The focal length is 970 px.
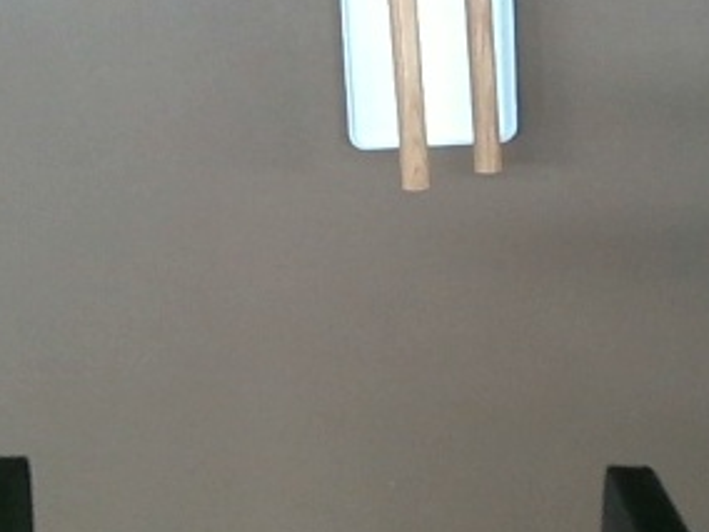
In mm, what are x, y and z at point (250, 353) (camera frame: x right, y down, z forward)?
(-69, 57, 662)

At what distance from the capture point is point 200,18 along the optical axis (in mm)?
598

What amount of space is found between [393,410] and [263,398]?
8.8 cm

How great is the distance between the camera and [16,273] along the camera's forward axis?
65.4 centimetres

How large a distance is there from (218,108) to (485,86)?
0.625 feet

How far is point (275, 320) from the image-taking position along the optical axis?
0.654 meters

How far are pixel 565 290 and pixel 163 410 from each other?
28.3cm

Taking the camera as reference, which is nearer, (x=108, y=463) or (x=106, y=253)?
(x=106, y=253)

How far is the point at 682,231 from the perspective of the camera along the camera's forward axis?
2.039ft

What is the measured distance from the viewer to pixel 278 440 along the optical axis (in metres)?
0.679

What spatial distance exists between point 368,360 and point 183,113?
20.4cm

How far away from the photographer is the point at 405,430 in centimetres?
67.2

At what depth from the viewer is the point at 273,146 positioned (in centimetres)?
62.0

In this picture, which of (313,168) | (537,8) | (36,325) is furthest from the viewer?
(36,325)

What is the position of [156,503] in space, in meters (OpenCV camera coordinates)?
(-0.138, 0.163, 0.698)

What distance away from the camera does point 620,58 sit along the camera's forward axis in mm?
592

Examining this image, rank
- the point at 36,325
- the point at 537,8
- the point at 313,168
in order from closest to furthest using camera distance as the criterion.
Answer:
1. the point at 537,8
2. the point at 313,168
3. the point at 36,325

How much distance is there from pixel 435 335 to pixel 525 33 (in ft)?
0.678

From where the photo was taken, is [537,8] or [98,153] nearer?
[537,8]

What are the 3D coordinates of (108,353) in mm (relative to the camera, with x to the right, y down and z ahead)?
(-165, 57, 667)

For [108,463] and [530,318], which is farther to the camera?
[108,463]

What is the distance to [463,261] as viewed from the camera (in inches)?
25.03

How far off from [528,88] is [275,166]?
0.168 metres
